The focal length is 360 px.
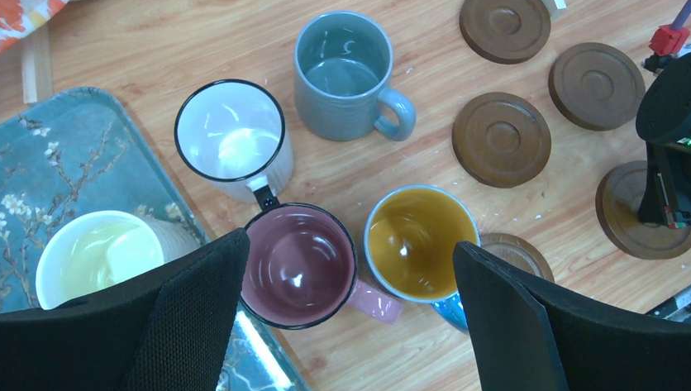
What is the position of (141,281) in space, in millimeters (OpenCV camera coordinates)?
(-53, 22, 93)

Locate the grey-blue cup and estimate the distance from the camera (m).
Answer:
(345,75), 0.403 m

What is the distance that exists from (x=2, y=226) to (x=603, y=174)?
24.95 inches

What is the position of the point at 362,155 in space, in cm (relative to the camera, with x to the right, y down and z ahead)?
(1.8, -4.3, 39.0)

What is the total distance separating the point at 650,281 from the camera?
0.371 metres

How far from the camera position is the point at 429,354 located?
0.346m

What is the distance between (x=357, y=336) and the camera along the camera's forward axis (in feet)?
1.141

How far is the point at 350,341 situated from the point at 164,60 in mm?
368

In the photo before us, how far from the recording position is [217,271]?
0.118 meters

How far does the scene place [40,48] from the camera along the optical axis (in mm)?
387

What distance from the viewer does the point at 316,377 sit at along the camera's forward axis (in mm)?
338

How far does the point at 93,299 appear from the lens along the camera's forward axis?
0.079 m

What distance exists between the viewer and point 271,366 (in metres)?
0.333

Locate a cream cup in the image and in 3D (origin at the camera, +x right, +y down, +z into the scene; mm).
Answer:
(97, 255), at (-214, 51, 308)

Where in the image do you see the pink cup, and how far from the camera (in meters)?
[298,263], 0.357 meters

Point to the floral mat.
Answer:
(69, 154)

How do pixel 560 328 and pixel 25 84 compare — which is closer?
pixel 560 328

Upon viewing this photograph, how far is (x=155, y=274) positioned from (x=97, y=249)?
0.261 meters

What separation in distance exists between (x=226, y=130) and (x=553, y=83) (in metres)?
0.375

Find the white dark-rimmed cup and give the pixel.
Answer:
(233, 133)

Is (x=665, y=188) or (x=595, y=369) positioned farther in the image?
(x=665, y=188)

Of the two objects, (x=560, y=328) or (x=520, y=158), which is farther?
(x=520, y=158)
